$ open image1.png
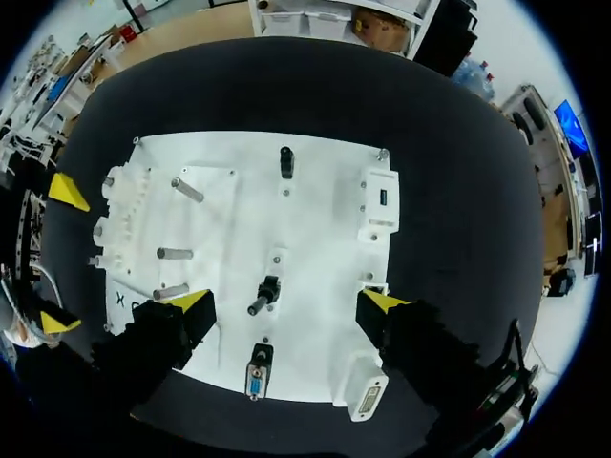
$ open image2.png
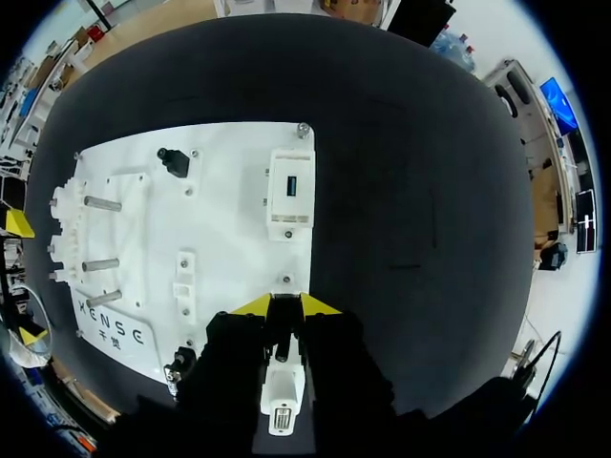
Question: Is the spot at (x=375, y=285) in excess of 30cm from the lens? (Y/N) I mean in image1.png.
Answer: N

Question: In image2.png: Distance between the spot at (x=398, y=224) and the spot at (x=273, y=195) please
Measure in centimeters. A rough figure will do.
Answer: 10

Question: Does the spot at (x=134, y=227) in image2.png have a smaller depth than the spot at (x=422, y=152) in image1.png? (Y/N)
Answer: Y

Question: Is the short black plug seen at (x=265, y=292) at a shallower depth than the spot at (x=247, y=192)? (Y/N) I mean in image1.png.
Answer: Y

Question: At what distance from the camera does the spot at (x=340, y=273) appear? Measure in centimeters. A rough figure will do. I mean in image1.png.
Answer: 15

